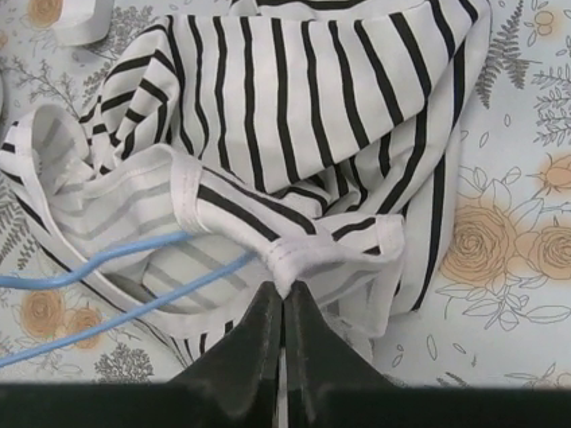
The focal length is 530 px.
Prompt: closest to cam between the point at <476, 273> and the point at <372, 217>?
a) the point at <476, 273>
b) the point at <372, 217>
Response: b)

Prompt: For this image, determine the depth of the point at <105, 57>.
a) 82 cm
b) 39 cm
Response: b)

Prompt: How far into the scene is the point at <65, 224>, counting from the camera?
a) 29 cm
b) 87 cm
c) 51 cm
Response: a)

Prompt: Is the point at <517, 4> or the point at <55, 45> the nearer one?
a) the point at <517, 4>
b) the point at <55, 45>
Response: a)

